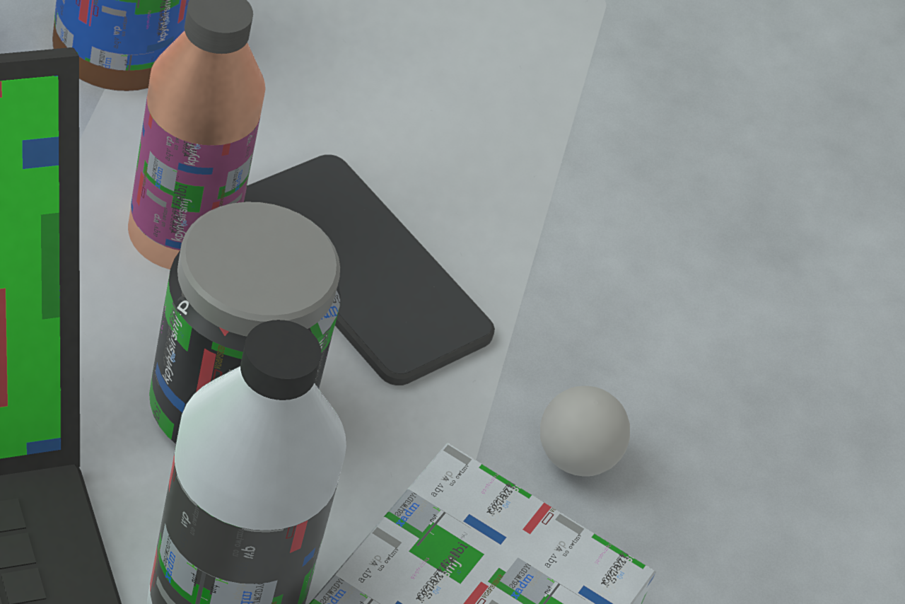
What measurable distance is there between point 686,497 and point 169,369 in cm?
25.8

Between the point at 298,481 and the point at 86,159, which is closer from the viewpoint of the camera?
the point at 298,481

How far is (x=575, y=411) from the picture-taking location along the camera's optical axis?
45.75 inches

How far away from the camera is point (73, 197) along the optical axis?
1056mm

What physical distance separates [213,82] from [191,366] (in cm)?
13.5

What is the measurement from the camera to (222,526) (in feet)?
3.278

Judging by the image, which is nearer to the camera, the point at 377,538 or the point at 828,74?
the point at 377,538

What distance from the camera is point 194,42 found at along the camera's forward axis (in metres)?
1.134

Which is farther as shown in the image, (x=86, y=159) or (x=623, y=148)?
(x=623, y=148)

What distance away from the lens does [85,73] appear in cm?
129.4

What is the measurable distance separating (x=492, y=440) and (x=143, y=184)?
0.207 metres

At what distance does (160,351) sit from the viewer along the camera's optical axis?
1127mm

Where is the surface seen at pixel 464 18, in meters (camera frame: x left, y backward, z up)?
(-0.007, -1.391, 0.158)

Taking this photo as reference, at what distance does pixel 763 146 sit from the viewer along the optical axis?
137.1 centimetres

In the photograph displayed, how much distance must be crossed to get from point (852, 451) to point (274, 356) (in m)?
0.384

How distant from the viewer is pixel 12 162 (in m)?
1.036

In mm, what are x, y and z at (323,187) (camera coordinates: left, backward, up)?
(66, -1271, 58)
